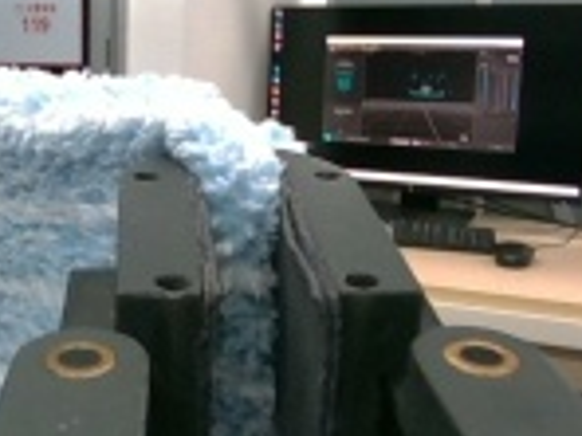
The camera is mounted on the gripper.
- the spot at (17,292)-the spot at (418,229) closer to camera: spot at (17,292)
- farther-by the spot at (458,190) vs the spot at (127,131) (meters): 1.56
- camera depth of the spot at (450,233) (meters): 1.59
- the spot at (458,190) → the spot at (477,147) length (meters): 0.09
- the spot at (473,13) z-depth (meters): 1.63
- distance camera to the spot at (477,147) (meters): 1.66
